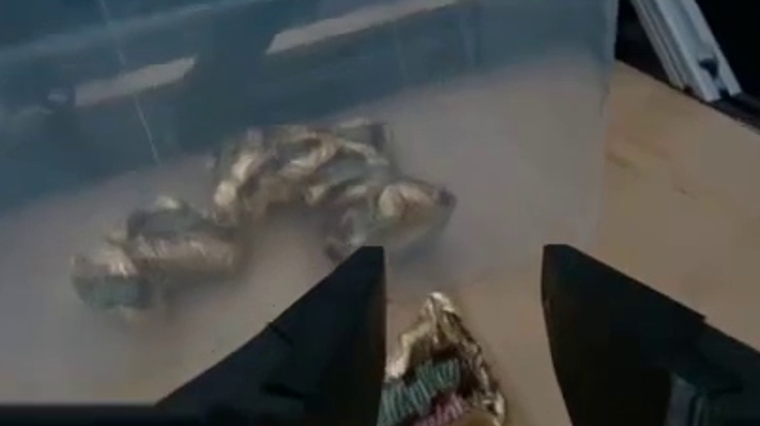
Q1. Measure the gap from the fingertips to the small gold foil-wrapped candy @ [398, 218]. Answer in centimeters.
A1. about 10.5 centimeters

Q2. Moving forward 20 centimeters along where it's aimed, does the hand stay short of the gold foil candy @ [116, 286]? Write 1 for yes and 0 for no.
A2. 0

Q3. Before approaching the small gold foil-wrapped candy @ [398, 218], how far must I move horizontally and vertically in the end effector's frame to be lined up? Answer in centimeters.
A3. 1.1 centimeters to the left, 3.4 centimeters down

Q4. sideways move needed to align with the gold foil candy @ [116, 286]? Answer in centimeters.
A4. 10.7 centimeters to the left

